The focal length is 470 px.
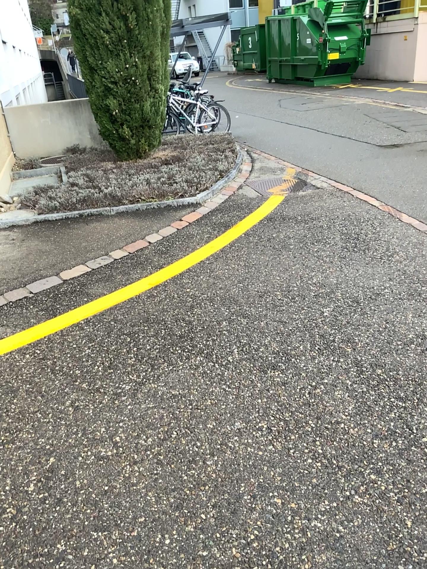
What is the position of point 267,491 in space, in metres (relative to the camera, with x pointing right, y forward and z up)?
(0.20, 1.76, -0.79)

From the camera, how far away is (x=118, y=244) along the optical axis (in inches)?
161

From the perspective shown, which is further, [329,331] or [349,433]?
[329,331]

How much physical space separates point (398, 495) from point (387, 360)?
0.85 m

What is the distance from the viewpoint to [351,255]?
3.69 m

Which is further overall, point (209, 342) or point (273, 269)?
point (273, 269)

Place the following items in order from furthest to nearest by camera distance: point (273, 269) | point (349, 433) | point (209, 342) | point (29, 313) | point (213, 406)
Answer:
point (273, 269) > point (29, 313) > point (209, 342) > point (213, 406) > point (349, 433)

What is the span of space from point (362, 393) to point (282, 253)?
1.73m

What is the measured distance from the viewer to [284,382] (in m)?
2.33

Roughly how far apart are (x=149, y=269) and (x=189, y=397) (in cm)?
155

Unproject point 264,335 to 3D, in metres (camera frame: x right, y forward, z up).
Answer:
(0.30, 2.73, -0.33)

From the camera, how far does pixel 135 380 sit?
241 centimetres

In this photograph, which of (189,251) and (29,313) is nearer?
(29,313)

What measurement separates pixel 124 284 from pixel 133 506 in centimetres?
188

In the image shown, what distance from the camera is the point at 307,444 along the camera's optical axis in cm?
195

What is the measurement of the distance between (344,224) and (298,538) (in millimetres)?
3179

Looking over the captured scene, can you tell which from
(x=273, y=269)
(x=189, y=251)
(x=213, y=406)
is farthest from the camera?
(x=189, y=251)

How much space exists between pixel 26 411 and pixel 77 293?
1.20m

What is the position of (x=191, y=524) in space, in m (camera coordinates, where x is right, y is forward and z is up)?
(-0.07, 1.65, -0.86)

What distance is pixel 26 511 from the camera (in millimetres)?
1728

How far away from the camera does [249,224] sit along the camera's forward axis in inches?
171

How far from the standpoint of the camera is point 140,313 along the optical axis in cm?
305

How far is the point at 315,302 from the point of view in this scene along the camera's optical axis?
120 inches
